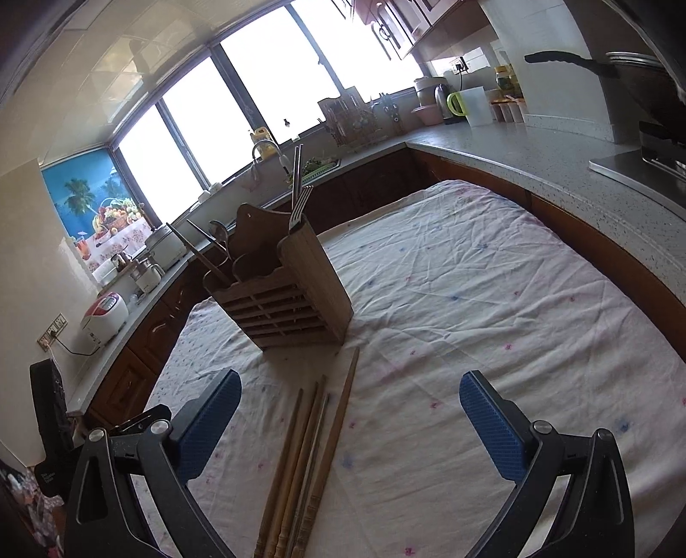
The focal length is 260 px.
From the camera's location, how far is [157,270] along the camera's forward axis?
4.475 feet

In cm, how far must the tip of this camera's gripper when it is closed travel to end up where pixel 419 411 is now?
10.8

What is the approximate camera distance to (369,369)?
259 mm

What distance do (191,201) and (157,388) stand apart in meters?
2.039

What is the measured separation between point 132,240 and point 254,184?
1217 mm

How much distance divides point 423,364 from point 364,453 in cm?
9.7

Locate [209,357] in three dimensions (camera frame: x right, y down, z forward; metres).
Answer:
(-0.254, 0.115, 0.427)

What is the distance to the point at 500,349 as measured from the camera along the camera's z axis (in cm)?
20.2

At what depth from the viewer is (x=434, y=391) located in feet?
0.679

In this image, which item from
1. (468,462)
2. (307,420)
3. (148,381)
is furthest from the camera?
(148,381)

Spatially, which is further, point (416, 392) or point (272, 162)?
point (272, 162)

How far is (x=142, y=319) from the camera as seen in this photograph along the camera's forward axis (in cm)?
99.7

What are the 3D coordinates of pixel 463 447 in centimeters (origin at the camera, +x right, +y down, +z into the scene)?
(8.4, 11.1, 15.7)

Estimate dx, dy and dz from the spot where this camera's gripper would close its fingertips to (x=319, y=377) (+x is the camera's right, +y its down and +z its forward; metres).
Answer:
(-0.033, 0.054, 0.153)

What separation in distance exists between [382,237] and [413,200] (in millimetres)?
139

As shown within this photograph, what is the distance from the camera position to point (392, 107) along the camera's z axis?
1269 millimetres

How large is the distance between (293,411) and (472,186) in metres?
0.506

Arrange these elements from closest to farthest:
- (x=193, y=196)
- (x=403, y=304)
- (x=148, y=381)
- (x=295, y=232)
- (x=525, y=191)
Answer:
(x=295, y=232) → (x=403, y=304) → (x=525, y=191) → (x=148, y=381) → (x=193, y=196)

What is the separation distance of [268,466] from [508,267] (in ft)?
1.112

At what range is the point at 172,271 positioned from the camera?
1467 mm

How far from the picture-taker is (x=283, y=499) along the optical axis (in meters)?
0.174

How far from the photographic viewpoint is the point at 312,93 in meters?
1.495

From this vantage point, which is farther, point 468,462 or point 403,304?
point 403,304

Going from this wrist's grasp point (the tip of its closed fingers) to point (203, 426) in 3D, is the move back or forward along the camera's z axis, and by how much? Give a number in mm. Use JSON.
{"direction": "back", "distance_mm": 56}

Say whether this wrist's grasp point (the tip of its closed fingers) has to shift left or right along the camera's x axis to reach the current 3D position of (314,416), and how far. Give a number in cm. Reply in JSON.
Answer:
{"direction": "left", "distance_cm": 3.4}

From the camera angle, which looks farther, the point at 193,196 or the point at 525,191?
the point at 193,196

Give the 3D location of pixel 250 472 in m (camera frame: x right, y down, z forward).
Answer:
(-0.099, 0.180, 0.211)
